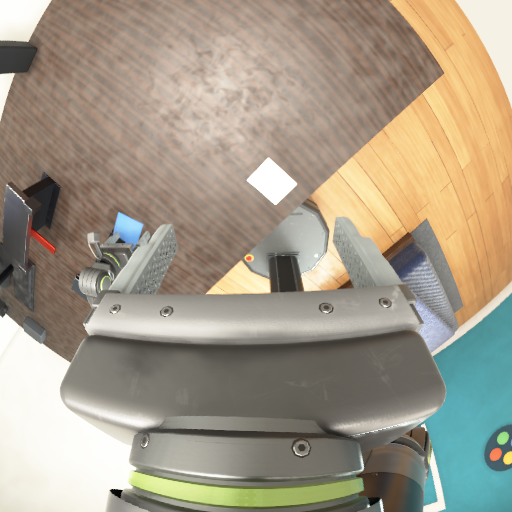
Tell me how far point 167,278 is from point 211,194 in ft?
1.116

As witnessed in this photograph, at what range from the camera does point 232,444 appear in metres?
0.033

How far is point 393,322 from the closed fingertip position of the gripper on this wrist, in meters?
0.115

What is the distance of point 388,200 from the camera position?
54.23 inches

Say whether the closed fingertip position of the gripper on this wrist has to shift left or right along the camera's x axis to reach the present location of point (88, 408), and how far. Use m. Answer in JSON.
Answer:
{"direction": "left", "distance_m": 0.042}

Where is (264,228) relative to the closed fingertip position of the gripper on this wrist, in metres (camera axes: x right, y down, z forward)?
(0.025, -0.060, 0.502)

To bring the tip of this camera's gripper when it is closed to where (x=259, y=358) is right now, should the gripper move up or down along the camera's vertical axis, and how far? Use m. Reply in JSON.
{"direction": "down", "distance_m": 0.042}

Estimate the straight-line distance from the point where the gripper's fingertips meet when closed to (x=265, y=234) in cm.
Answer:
51.6

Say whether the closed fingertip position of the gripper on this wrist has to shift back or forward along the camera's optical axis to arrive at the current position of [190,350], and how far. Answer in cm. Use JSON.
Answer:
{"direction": "back", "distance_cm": 10.4}

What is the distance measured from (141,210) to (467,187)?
205.7cm

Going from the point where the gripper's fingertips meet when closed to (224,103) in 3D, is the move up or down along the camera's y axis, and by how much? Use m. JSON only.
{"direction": "up", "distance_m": 0.338}

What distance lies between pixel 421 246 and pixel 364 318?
1.944 meters

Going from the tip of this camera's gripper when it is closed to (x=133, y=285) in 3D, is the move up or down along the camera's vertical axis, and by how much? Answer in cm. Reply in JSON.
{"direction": "down", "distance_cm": 3.1}

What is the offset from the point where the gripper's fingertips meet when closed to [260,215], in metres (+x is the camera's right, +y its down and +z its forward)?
(0.014, -0.093, 0.480)

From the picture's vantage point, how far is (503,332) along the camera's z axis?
1645 mm

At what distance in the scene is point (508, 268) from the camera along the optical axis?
168.9 cm

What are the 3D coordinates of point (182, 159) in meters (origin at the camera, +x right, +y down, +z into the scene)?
(-0.186, -0.244, 0.556)

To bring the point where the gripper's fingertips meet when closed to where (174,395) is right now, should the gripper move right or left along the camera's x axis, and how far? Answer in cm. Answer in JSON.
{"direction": "left", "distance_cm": 1.8}

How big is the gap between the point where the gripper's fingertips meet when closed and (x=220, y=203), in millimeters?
486

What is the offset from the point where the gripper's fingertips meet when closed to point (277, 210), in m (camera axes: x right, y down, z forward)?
(0.059, -0.105, 0.471)
